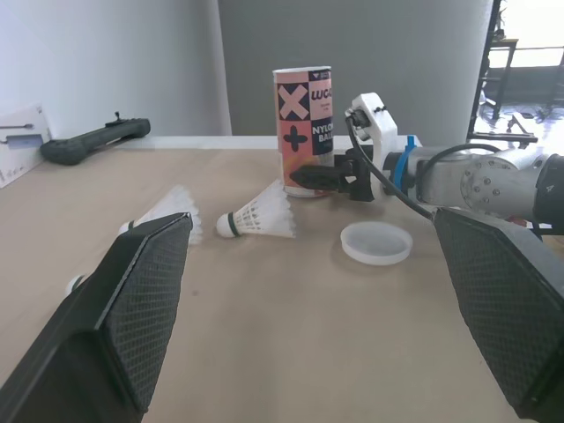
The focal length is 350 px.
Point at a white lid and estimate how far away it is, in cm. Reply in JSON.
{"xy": [373, 242], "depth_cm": 35.0}
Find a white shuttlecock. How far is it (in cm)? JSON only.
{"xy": [267, 216], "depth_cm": 36.9}
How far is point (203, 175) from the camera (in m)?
0.56
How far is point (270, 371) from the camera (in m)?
0.23
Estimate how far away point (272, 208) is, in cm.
37.3
